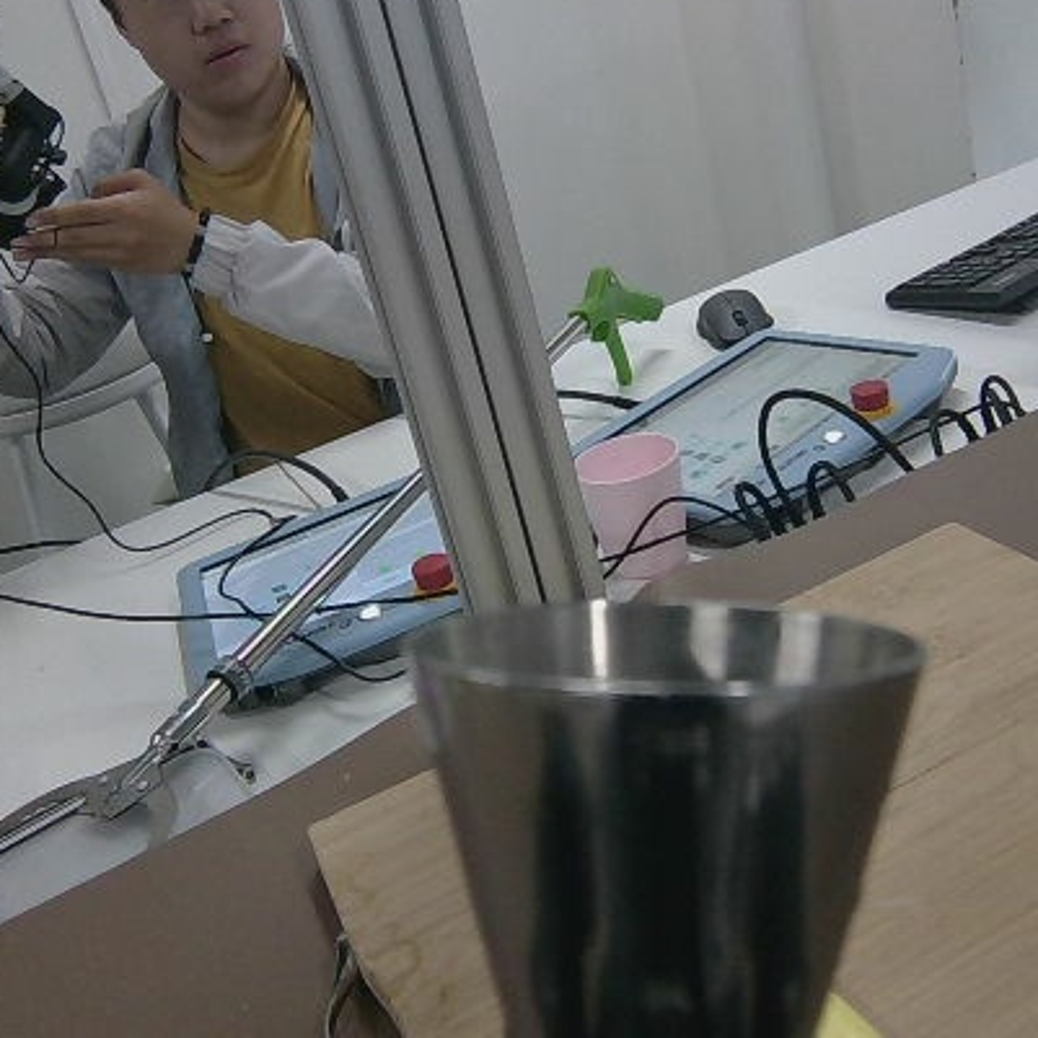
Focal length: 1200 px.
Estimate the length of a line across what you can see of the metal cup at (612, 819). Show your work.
Physical size ≈ 7.0 cm
Endpoints: (451, 819), (878, 819)
Size in pixels = 878 - 451 = 427 px
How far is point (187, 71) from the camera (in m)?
1.24
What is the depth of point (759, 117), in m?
2.56
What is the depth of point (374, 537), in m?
0.84
